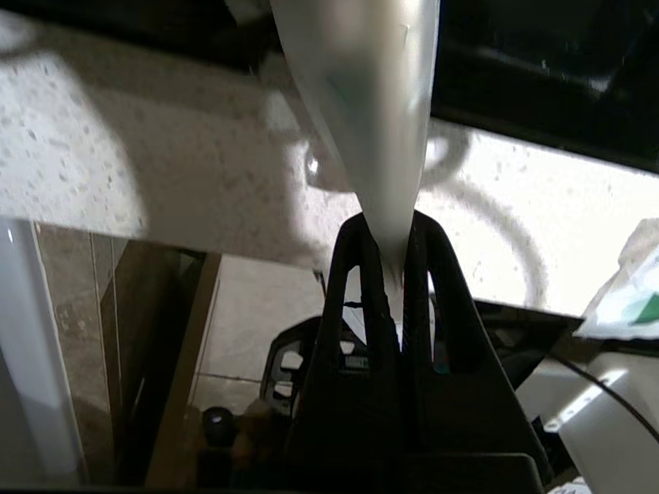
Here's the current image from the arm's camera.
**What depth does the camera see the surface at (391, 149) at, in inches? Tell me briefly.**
The depth of the surface at (391, 149) is 3.9in.

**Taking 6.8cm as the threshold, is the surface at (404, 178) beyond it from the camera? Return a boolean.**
True

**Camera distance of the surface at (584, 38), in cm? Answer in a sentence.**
The range from the camera to the surface at (584, 38) is 15.4cm.

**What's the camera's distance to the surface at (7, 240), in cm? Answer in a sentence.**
The surface at (7, 240) has a depth from the camera of 53.8cm.

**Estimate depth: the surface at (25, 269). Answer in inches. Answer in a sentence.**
The estimated depth of the surface at (25, 269) from the camera is 22.6in.

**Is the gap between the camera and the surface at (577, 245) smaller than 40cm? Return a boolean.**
True

